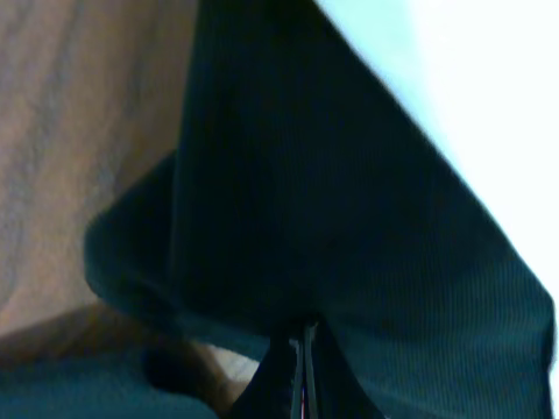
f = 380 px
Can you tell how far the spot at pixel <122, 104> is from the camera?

94 millimetres.

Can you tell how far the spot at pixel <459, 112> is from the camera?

77 millimetres.

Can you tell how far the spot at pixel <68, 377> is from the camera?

119 millimetres.

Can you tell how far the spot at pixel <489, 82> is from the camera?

74 millimetres.

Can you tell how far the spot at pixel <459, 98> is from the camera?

76 millimetres.

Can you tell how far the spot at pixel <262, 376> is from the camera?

64 millimetres.

